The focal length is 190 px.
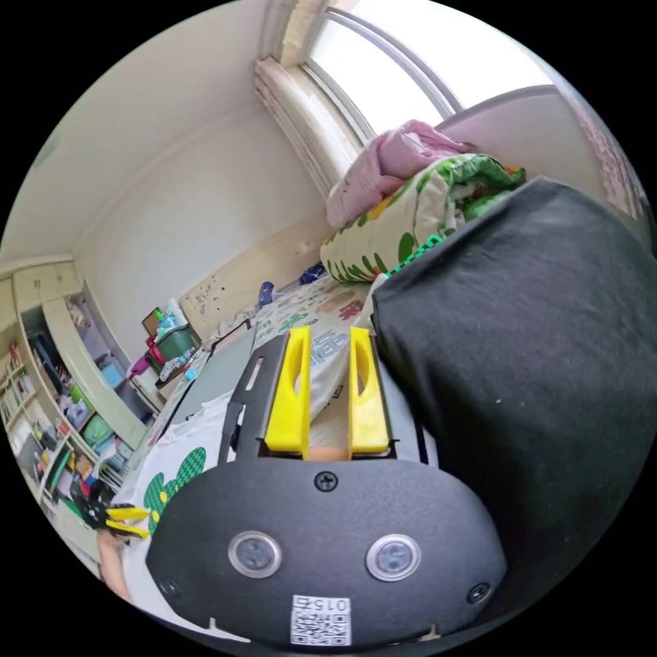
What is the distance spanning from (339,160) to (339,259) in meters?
1.42

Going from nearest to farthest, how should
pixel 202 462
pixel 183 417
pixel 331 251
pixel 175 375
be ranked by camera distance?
1. pixel 202 462
2. pixel 183 417
3. pixel 331 251
4. pixel 175 375

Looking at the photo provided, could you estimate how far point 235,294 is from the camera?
294.8 centimetres

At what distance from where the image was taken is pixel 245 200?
2605mm

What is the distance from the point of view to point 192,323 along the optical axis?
2.86 meters

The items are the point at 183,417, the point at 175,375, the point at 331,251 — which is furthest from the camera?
the point at 175,375

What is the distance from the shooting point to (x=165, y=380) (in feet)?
7.34

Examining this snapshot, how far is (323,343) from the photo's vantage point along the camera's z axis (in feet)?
2.90

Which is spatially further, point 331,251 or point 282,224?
point 282,224

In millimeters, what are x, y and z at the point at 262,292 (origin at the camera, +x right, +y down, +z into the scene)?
(-1034, -668, 2955)

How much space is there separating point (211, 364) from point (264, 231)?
229.9 centimetres

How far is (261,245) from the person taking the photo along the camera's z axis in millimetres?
2894

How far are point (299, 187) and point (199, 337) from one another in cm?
309.3

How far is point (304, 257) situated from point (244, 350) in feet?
7.15

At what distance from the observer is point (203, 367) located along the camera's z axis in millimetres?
1820

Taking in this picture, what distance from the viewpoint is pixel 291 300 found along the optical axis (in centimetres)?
217.6

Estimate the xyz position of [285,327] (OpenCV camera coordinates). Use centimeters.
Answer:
(-31.0, -5.2, 140.1)

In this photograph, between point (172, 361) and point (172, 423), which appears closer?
point (172, 423)

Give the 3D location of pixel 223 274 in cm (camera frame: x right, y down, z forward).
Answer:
(-171.4, -99.5, 285.0)

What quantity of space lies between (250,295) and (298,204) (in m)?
1.75

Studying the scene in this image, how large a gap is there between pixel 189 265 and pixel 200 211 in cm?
95.6

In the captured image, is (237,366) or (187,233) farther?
(187,233)

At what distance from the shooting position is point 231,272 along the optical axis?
287.7 centimetres
